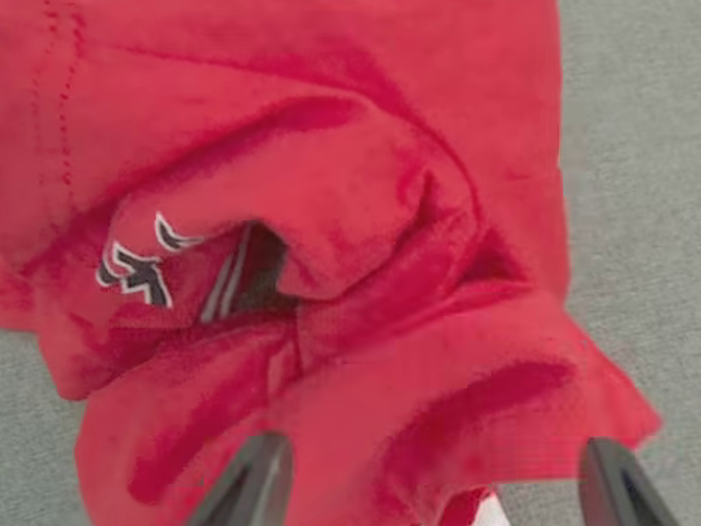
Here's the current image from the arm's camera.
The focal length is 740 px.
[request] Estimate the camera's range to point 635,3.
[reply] It's about 33.7 cm away.
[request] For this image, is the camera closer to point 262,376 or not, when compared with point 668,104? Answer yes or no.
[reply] Yes
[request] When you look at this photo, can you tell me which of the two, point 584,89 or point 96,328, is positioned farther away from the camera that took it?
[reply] Point 584,89 is deeper.
